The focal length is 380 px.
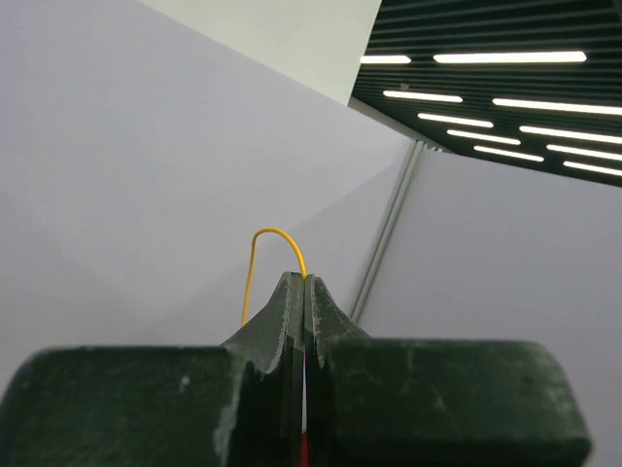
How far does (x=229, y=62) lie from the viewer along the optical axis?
0.658 m

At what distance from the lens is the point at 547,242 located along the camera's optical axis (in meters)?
0.755

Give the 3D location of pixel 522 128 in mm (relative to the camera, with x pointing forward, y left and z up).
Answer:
(4005, -2228, 1129)

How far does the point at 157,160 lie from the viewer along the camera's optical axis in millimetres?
649

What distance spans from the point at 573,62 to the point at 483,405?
3369 mm

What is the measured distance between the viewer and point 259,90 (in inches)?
27.97

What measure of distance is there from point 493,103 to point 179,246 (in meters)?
3.866

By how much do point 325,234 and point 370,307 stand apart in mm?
274

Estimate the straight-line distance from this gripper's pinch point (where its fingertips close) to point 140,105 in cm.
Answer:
57.3

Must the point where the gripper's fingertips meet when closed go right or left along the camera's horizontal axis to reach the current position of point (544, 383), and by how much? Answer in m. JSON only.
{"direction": "right", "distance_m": 0.023}

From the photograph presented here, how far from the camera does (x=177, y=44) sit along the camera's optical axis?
0.600 metres

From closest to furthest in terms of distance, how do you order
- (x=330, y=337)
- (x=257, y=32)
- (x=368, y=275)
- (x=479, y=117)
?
(x=330, y=337)
(x=257, y=32)
(x=368, y=275)
(x=479, y=117)

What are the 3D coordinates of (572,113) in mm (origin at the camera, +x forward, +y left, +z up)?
(3382, -2340, 1095)

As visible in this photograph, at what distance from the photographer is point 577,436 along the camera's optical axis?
3.0 centimetres

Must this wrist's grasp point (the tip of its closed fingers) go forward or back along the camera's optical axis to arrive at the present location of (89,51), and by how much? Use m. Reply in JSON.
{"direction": "forward", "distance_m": 0.390}

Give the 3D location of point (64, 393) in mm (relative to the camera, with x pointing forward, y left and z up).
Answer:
(31, 20, -13)

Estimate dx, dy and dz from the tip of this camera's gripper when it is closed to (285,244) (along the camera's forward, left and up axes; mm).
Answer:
(726, 58, -2)

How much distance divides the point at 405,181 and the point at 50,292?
2.734 feet

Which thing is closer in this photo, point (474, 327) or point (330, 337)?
point (330, 337)

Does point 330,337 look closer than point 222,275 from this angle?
Yes

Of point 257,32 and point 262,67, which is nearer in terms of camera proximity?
point 262,67

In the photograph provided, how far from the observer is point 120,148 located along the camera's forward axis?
60.8 centimetres

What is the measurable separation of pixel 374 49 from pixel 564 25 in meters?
1.445

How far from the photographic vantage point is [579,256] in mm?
710

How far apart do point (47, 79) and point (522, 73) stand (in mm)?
3293

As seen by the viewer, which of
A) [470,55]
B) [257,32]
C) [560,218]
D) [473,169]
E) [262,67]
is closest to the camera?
[262,67]

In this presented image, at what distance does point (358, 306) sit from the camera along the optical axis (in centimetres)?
109.0
